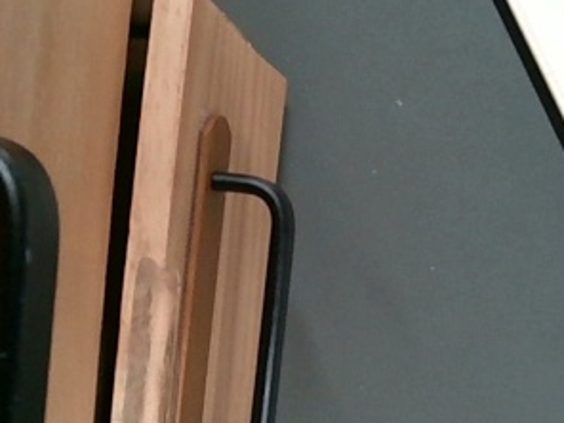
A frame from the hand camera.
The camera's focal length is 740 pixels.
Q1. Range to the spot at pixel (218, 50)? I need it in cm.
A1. Somewhere near 27.6 centimetres.

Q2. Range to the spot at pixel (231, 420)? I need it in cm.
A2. Somewhere near 33.5 centimetres.

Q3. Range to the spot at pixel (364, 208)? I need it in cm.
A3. Somewhere near 39.4 centimetres.

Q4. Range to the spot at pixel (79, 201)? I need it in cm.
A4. Somewhere near 21.4 centimetres.

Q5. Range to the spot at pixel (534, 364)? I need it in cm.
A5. Somewhere near 37.5 centimetres.

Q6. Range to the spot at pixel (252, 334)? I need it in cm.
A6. Somewhere near 35.1 centimetres.

